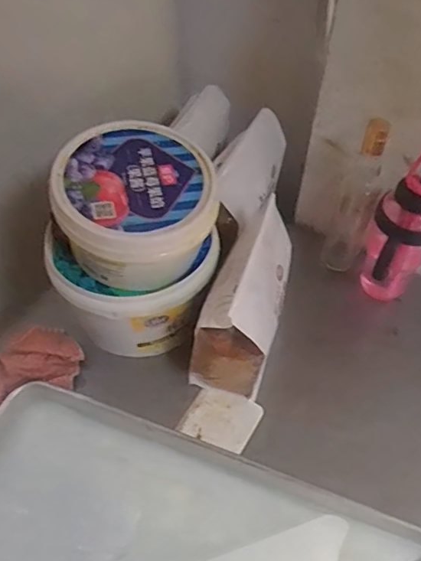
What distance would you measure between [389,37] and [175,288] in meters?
0.422

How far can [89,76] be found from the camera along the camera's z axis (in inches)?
37.03

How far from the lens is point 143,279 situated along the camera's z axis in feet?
2.232

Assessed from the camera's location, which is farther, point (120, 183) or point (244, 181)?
point (244, 181)

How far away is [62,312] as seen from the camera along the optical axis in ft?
2.648

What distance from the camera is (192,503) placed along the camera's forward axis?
633 mm

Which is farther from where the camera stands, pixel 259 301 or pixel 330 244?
pixel 330 244

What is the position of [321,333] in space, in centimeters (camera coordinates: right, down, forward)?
(17.1, 8.2, 79.5)

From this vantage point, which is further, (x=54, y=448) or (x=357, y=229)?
(x=357, y=229)

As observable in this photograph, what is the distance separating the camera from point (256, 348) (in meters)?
0.643

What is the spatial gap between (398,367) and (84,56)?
2.357ft

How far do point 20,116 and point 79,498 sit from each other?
24.37 inches

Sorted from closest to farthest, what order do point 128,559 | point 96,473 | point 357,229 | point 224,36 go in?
point 128,559 < point 96,473 < point 357,229 < point 224,36

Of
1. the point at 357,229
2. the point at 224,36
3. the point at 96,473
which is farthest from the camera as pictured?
the point at 224,36

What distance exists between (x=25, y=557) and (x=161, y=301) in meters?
0.334

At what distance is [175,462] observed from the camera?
0.670 meters

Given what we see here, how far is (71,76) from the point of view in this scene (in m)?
0.917

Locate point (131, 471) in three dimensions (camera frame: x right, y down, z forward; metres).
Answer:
(-0.100, 0.243, 0.663)

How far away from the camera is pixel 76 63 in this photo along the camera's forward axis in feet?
2.971

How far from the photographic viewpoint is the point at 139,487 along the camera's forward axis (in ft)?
2.129

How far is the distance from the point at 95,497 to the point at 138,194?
376 millimetres

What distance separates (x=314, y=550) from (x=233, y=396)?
23.1 cm

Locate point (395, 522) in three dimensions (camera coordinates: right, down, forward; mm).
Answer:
(225, 295, 610)
